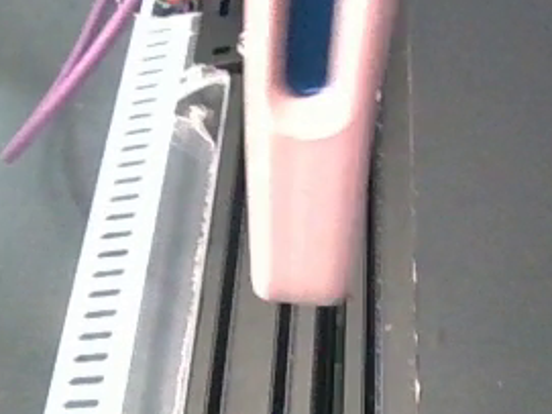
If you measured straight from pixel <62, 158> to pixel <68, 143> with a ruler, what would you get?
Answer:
About 0.010 m.
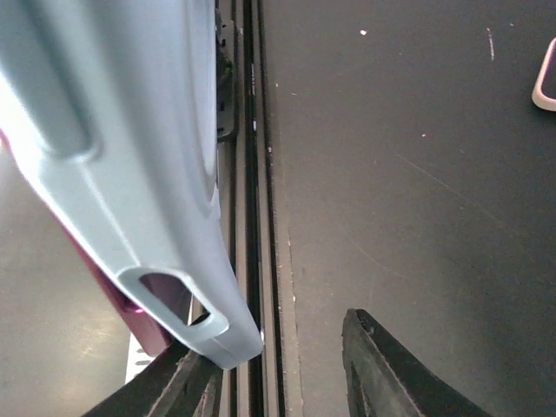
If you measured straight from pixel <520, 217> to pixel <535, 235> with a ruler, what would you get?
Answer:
About 0.016 m.
